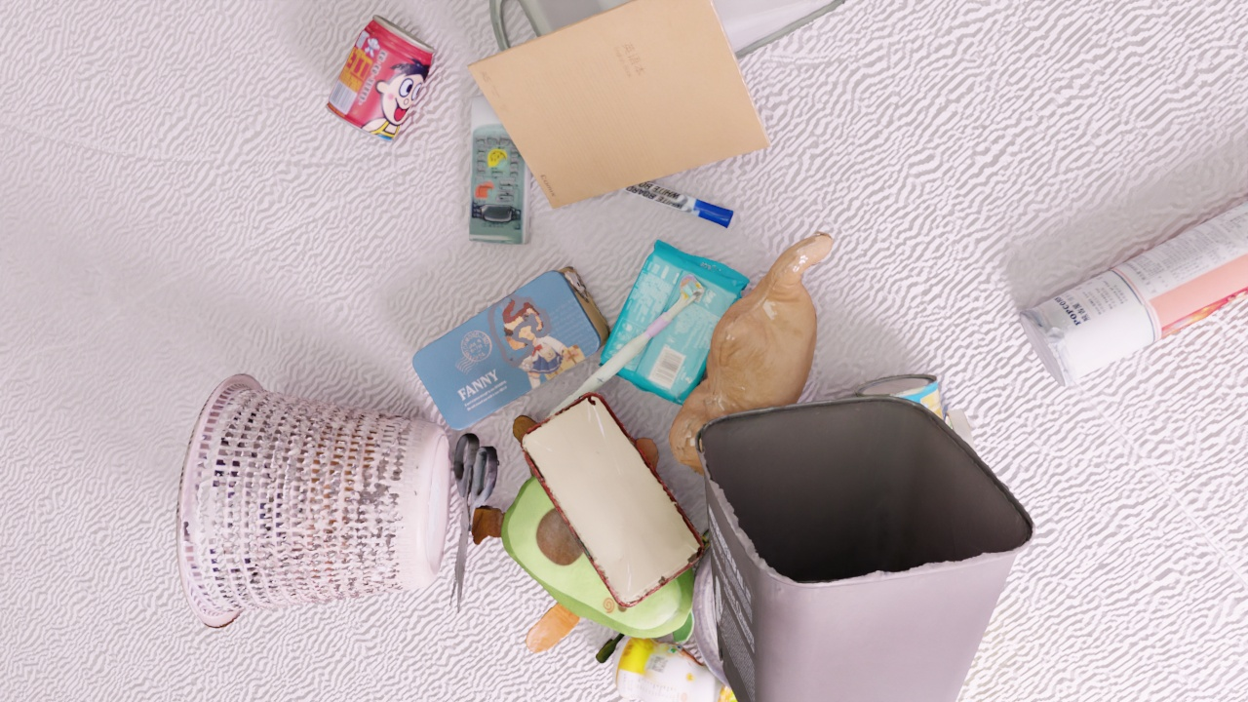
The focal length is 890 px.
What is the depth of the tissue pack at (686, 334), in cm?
79.8
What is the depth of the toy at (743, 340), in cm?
74.9
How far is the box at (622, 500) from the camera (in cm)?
74.7
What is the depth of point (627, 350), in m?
0.767
